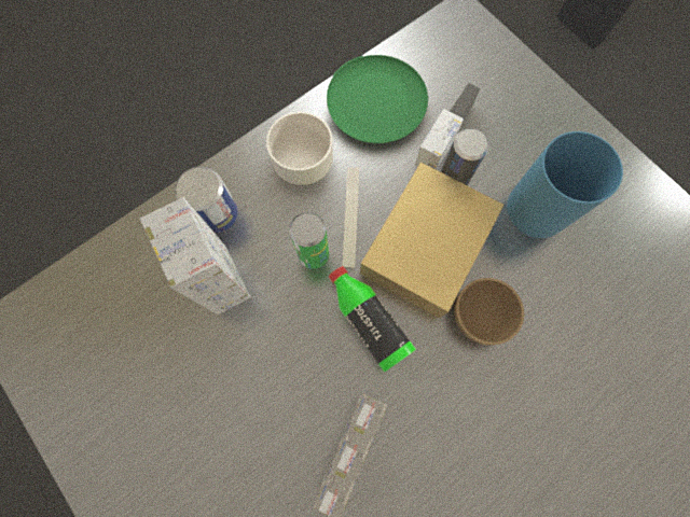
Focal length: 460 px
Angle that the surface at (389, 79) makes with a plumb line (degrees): 88°
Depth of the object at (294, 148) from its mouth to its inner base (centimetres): 5 cm
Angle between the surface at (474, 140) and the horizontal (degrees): 0°
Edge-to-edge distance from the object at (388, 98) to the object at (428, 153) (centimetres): 3 cm
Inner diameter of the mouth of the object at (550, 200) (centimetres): 11 cm
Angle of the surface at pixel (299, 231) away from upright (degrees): 89°
